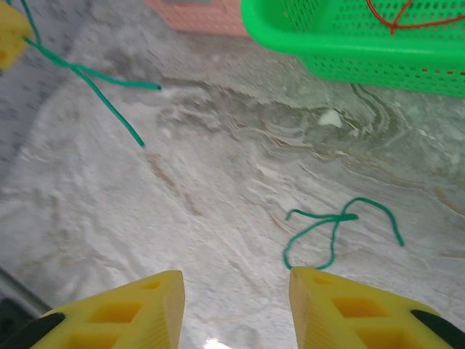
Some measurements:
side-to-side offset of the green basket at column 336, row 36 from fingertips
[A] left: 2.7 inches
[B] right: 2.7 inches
B
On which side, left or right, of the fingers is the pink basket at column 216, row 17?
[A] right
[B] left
B
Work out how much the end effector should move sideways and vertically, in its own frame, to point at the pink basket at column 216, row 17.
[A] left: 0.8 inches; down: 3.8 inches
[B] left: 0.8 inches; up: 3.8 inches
B
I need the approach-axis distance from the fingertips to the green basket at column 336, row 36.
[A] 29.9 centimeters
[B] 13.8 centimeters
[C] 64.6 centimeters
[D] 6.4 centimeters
B
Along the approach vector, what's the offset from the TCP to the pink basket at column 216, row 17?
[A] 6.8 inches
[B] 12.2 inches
B
